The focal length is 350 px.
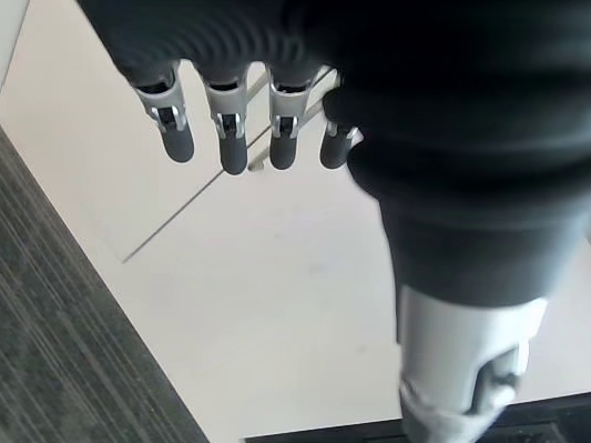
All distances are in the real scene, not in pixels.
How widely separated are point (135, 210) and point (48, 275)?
22.3 cm

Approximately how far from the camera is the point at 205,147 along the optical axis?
46.2 centimetres

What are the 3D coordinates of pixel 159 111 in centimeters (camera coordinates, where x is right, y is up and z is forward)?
(-5.7, 4.6, 14.3)

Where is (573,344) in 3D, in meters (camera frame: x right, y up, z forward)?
(0.264, -0.118, 0.331)

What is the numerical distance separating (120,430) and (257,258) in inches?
16.29

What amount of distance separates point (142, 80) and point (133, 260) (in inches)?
22.16

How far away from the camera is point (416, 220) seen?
2.53 inches

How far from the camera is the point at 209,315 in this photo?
0.564 meters

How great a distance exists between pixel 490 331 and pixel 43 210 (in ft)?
2.617

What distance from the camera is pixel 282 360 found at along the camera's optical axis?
51.7cm

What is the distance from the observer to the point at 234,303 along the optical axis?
0.528m

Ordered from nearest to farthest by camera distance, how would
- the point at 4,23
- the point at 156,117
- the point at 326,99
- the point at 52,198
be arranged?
the point at 326,99, the point at 156,117, the point at 4,23, the point at 52,198

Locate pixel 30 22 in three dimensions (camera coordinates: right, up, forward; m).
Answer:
(-0.428, 0.320, 0.550)

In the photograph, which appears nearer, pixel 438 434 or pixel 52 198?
pixel 438 434

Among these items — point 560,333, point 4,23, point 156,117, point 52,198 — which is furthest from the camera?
point 52,198

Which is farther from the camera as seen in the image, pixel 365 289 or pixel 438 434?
pixel 365 289

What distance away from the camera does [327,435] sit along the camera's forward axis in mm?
517

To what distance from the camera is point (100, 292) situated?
659 mm

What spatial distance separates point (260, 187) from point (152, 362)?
0.468 meters

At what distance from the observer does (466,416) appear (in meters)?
0.081

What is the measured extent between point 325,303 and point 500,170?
41.1cm

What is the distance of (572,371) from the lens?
0.338 m

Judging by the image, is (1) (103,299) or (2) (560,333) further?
(1) (103,299)
